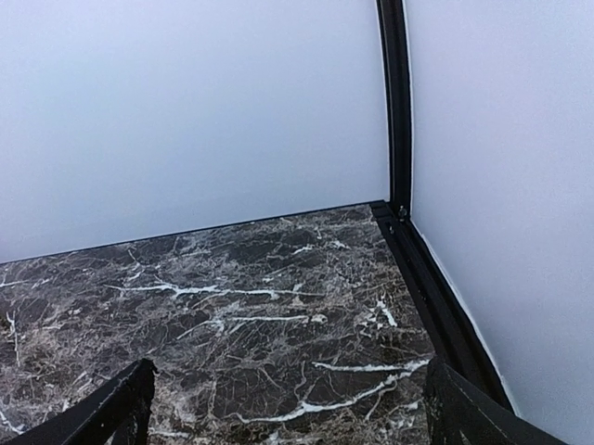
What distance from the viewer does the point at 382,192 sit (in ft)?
1.75

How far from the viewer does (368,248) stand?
40.8cm

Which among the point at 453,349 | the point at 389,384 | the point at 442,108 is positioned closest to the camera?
the point at 389,384

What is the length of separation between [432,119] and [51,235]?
73.3 cm

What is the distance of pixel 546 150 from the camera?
180mm

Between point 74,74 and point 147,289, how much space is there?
0.37 m

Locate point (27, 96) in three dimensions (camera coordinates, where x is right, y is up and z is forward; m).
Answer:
(-0.465, 0.225, 0.403)

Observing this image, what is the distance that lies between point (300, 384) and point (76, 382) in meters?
0.26

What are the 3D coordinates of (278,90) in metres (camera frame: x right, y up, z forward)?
(-0.014, 0.195, 0.439)

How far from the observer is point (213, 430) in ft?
0.76

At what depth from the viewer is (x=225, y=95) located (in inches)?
17.30

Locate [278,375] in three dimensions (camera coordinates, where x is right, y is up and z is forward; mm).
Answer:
(-9, -142, 274)

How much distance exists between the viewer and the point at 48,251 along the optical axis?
1.863 feet

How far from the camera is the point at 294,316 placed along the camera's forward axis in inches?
13.10

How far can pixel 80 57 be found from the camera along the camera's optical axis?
0.38 meters

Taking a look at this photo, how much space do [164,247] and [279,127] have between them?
26.6 centimetres

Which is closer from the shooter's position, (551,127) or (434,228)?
(551,127)

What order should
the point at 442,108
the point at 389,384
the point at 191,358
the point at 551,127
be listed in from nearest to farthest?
the point at 551,127 < the point at 389,384 < the point at 191,358 < the point at 442,108

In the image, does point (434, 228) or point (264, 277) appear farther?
point (434, 228)

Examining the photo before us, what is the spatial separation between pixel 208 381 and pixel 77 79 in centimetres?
48.7

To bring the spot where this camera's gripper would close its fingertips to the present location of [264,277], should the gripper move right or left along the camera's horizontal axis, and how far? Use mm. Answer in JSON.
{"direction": "left", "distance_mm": 30}

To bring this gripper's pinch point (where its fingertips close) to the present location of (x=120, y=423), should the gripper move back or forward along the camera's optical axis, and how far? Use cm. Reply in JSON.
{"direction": "back", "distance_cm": 2.5}

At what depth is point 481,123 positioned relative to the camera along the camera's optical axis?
0.27 metres

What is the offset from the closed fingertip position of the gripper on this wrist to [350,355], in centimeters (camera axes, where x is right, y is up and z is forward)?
(5.8, -7.3, 18.5)

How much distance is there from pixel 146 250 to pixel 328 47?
429 millimetres

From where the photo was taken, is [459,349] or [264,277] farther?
[264,277]

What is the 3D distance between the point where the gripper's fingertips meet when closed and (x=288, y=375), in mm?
199
